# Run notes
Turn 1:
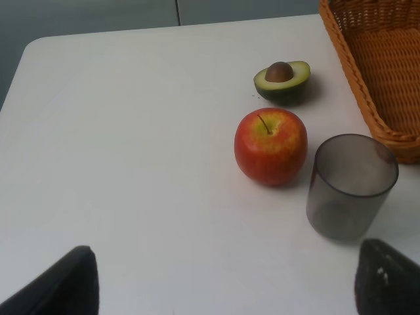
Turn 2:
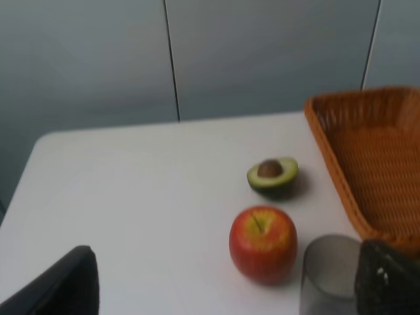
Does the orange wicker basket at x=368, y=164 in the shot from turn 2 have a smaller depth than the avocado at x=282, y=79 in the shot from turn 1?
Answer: no
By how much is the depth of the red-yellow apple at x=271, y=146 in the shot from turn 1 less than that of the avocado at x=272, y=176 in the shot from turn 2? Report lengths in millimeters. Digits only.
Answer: 142
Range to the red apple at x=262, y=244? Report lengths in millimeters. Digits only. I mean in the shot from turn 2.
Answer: 429
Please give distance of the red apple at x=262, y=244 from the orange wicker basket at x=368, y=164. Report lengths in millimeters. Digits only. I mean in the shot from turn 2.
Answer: 247
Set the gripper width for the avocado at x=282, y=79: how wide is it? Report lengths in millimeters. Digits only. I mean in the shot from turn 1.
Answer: 66
